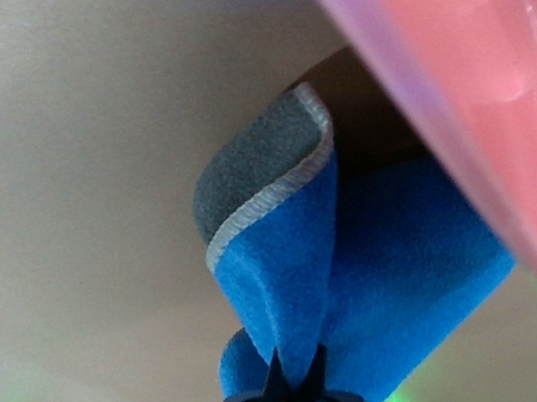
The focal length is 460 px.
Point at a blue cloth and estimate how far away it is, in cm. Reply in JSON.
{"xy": [367, 266], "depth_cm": 15.2}
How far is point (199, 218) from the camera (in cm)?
18.2
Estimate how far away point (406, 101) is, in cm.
6.6
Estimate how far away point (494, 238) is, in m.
0.153
